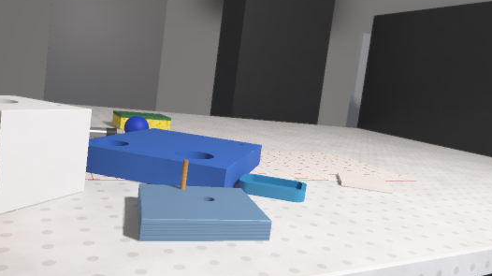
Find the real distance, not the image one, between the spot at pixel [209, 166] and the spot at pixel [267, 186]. about 7.0 cm
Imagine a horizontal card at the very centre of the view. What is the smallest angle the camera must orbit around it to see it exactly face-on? about 82°
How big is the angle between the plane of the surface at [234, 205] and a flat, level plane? about 0°
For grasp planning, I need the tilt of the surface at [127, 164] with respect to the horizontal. about 90°
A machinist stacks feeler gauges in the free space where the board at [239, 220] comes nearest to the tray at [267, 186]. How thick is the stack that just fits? about 4.1 cm
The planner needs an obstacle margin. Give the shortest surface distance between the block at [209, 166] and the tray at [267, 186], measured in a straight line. about 0.6 cm
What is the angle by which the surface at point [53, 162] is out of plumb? about 0°
